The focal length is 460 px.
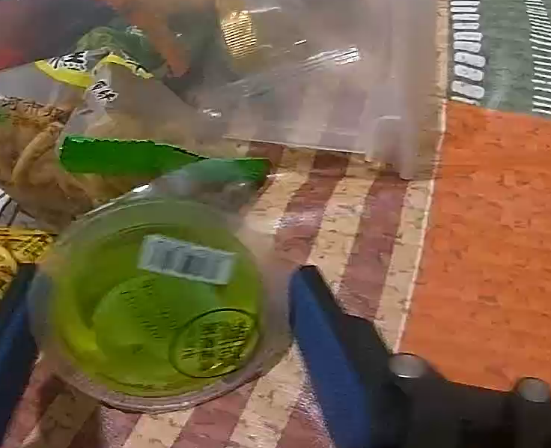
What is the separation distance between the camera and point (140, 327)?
0.099 metres

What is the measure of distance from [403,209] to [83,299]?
0.325ft

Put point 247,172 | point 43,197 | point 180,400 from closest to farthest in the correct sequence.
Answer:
point 180,400 → point 43,197 → point 247,172

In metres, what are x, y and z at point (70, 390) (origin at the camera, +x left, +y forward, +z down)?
(0.054, 0.114, 0.048)

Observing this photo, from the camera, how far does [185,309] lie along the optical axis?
0.329ft

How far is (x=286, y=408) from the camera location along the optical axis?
4.40 inches

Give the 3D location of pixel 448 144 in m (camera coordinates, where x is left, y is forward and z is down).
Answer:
(-0.065, 0.161, -0.027)

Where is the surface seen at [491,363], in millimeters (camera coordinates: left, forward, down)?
(-60, 113, 39)

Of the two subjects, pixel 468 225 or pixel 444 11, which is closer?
pixel 468 225

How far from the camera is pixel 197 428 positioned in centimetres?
10.9

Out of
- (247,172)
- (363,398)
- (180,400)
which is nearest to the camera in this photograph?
(363,398)

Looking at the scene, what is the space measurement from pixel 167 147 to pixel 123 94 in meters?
0.028

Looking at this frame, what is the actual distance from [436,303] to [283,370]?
4.6cm

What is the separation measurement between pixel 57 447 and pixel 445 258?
0.121m

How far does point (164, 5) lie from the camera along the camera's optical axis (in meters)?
0.118

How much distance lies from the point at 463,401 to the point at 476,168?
0.310 ft

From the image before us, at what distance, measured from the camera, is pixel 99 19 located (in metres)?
0.127

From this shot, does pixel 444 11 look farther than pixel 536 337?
Yes

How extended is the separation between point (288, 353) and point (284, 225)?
0.043 m

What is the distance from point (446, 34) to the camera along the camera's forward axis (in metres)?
0.180

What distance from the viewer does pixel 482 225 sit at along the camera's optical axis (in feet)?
0.453

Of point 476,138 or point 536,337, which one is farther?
point 476,138

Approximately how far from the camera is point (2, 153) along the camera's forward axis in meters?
0.127
